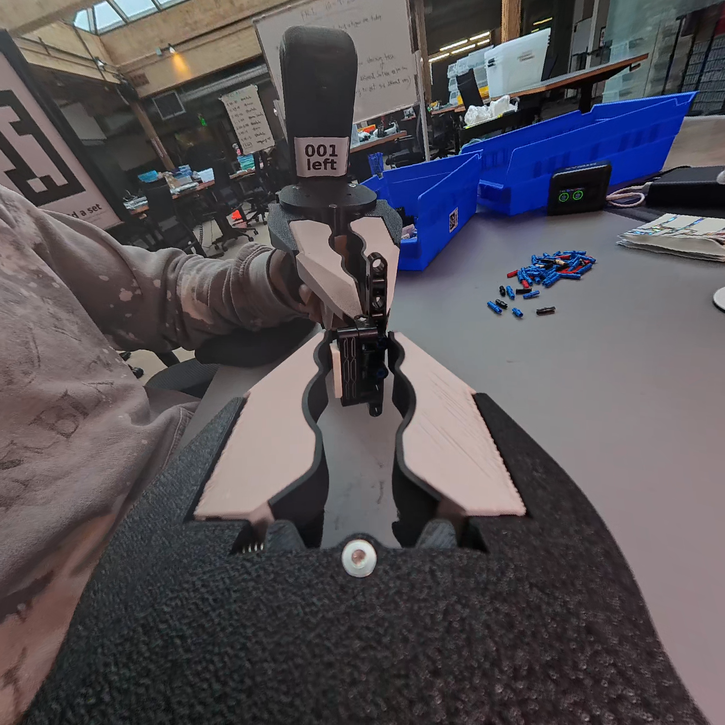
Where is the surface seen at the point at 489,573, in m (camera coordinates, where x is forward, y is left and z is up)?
(0.050, -0.021, -0.035)

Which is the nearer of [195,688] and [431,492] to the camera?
[195,688]

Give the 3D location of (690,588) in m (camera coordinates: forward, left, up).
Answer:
(0.131, -0.141, -0.097)

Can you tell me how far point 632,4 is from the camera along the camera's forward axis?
12.606 feet

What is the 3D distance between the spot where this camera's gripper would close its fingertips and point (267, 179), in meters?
5.458

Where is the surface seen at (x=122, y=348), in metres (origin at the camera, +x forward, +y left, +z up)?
(0.395, 0.312, 0.018)

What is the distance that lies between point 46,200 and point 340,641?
0.836 m

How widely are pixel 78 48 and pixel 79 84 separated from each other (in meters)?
0.450

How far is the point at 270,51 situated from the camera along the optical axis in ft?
6.045

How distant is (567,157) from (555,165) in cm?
1.9

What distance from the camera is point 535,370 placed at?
0.249 metres

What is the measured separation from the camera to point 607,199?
0.462 metres

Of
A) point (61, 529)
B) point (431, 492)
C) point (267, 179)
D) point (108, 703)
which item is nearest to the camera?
point (108, 703)

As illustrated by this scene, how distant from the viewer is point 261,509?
0.207ft

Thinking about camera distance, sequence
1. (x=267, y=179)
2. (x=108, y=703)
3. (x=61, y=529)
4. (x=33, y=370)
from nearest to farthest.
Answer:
1. (x=108, y=703)
2. (x=61, y=529)
3. (x=33, y=370)
4. (x=267, y=179)

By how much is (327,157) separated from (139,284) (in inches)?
11.46

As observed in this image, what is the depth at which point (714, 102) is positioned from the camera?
3.404 metres

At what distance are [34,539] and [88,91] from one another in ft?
25.389

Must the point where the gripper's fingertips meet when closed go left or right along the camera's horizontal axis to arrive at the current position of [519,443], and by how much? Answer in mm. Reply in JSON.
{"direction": "right", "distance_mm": 41}

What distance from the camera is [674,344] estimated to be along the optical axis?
0.233 m

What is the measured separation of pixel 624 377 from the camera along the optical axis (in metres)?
0.222

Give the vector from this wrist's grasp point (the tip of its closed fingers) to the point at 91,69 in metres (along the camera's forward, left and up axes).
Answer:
(4.679, 4.304, 4.643)

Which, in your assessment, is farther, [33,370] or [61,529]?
[33,370]

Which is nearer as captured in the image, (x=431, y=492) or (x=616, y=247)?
(x=431, y=492)

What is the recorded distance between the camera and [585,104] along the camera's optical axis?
8.214 ft

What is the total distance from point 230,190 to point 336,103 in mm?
4839

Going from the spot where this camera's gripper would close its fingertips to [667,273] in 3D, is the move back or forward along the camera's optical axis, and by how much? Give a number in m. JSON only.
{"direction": "forward", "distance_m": 0.149}
